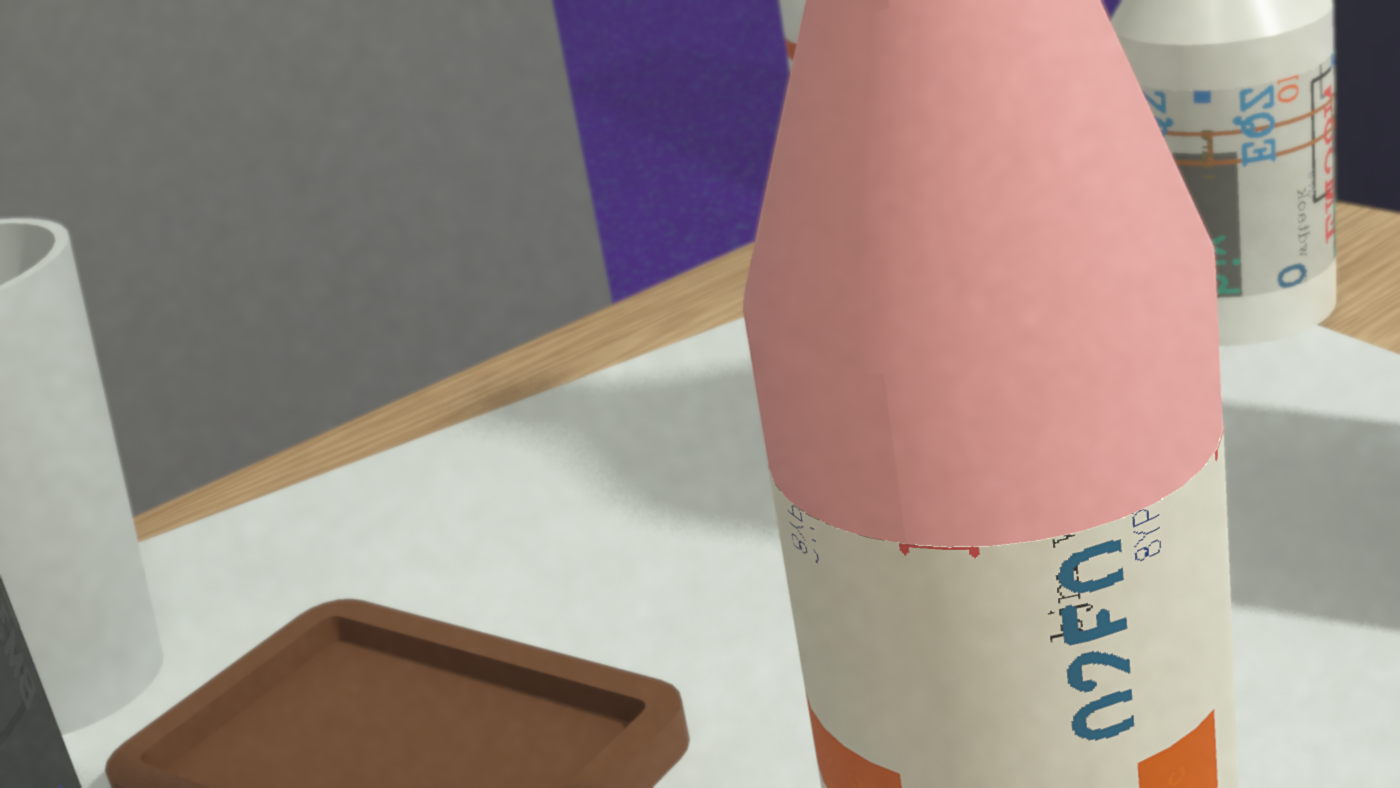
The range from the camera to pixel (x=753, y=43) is 3726 mm.
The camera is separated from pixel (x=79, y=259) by 832 mm.
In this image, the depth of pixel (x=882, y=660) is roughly 228 mm.
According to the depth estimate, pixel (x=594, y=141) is 3278 mm from the camera.
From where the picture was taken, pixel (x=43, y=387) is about 393 mm away.
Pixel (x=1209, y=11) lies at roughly 474 mm from the camera.
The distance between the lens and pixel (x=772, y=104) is 3306 mm.
